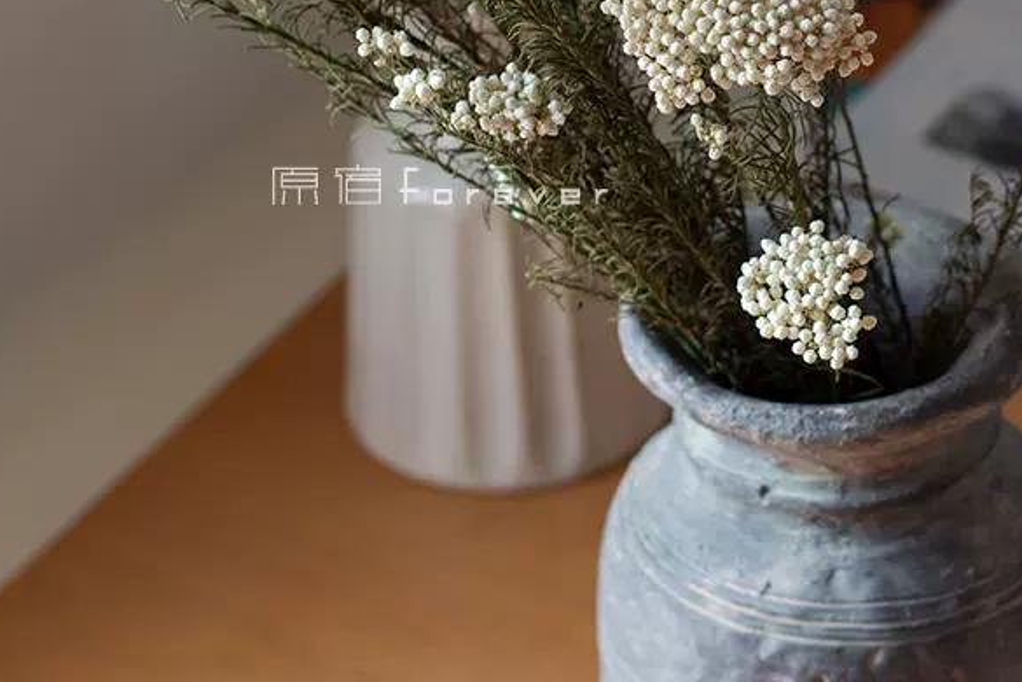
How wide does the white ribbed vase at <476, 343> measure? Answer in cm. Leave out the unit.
8.0
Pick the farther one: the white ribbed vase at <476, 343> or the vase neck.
white ribbed vase
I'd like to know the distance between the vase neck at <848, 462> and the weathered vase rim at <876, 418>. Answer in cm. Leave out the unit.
1.9
